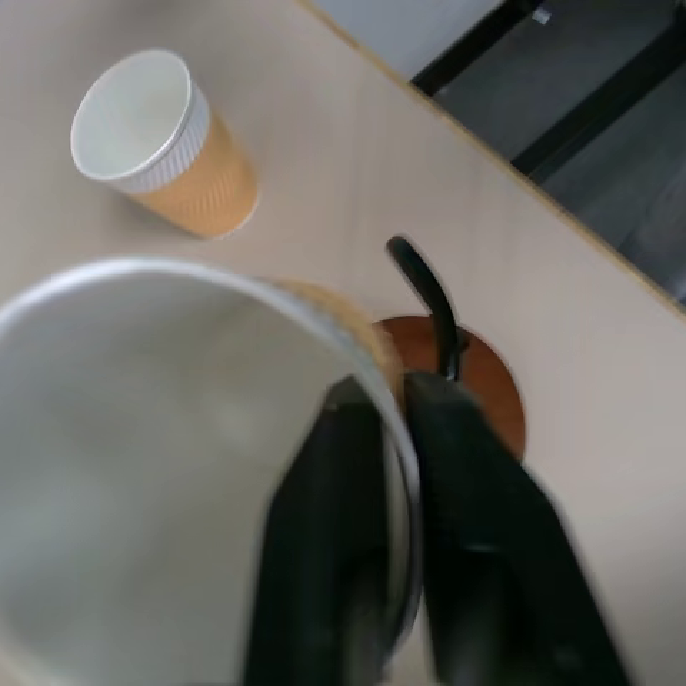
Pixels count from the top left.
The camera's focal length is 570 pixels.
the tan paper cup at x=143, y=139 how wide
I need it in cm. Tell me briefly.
Best guess: 6.4 centimeters.
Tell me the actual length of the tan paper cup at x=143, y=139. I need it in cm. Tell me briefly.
10.1 centimeters, roughly.
